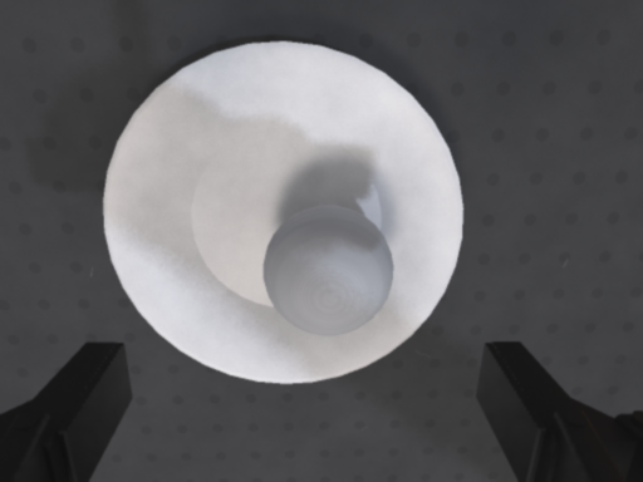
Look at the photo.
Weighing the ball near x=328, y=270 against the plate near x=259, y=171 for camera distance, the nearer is the ball.
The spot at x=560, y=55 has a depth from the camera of 24.5 centimeters.
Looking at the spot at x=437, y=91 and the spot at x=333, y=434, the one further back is the spot at x=333, y=434.
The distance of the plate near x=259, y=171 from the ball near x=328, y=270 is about 8.2 centimeters.
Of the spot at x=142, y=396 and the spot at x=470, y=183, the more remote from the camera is the spot at x=142, y=396.
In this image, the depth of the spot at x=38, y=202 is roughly 26.7 centimeters.
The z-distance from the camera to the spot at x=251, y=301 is 28.6 centimeters.
